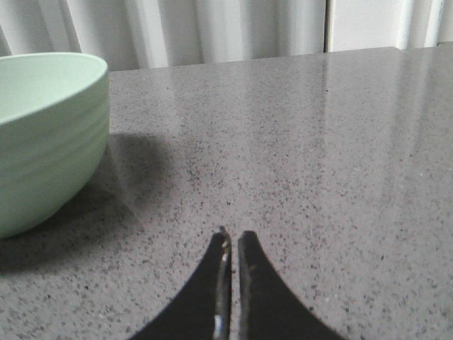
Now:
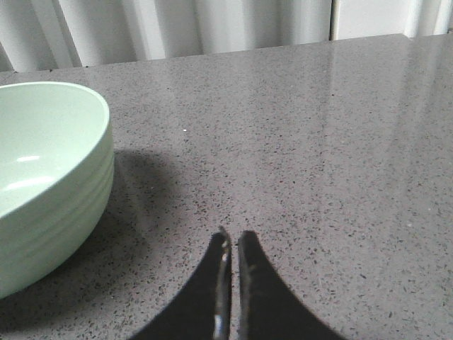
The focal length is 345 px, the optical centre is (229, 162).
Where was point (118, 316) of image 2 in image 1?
[105, 261]
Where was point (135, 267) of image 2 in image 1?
[126, 222]
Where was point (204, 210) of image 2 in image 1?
[198, 178]
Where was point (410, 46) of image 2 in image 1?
[402, 56]
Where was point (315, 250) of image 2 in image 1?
[307, 207]
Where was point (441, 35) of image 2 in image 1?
[431, 48]
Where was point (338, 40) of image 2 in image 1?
[332, 51]
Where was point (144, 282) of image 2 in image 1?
[133, 234]
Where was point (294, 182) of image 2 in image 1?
[287, 155]
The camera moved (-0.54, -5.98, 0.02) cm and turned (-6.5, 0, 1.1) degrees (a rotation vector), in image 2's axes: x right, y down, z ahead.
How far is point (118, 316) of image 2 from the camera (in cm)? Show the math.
Match in image 1: (105, 261)
Lens distortion: small
Corrected for the turn = (105, 261) rotated by (6.5, 0, -1.1) degrees = (110, 222)
Disparity in y = 222 − 316 = -94 px
Pixels from centre = 222 − 162 = 60 px
Depth = (focal length × move down − pixels from centre × move ahead) / disparity = (345 × (-5.98) − 60 × 0.02) / (-94) = (-2063.1 − 1.2) / (-94) = -2064.3 / (-94) = 22.0 cm
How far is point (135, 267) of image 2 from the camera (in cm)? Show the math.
Match in image 1: (126, 222)
Lens distortion: small
Corrected for the turn = (126, 222) rotated by (6.5, 0, -1.1) degrees = (128, 184)
Disparity in y = 184 − 267 = -83 px
Pixels from centre = 184 − 162 = 22 px
Depth = (focal length × move down − pixels from centre × move ahead) / disparity = (345 × (-5.98) − 22 × 0.02) / (-83) = (-2063.1 − 0.44) / (-83) = -2063.54 / (-83) = 24.9 cm
